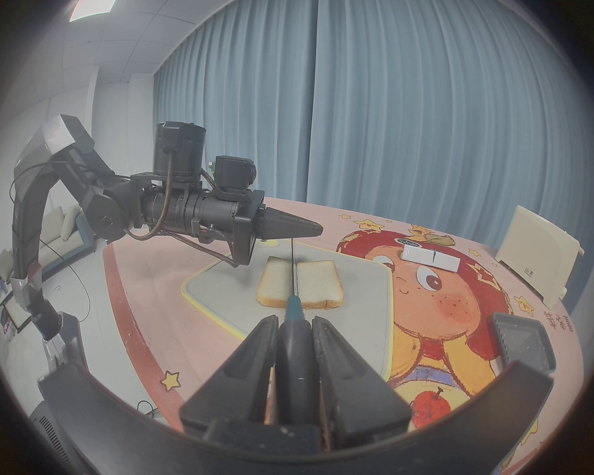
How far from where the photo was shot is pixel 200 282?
0.195m

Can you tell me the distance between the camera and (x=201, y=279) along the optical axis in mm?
201

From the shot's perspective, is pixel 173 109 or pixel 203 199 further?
pixel 173 109

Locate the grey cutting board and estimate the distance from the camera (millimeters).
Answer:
(364, 304), 172 millimeters

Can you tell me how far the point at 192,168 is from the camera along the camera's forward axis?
142 millimetres

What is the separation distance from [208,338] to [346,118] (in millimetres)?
1085

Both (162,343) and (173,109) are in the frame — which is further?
(173,109)

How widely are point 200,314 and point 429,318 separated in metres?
0.268

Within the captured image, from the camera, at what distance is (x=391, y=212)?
89.0 cm

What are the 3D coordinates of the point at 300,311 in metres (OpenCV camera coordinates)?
(0.002, 0.045, 0.093)

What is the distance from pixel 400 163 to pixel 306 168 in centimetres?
58.6

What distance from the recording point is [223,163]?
0.136m

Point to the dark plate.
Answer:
[522, 340]

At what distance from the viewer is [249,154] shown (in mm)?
1235

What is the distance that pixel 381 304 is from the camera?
6.73 inches

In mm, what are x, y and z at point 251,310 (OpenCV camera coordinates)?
(-49, 80, 164)

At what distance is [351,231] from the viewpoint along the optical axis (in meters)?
0.373

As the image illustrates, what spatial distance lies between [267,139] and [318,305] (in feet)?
4.106

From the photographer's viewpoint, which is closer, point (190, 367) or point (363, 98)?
point (190, 367)
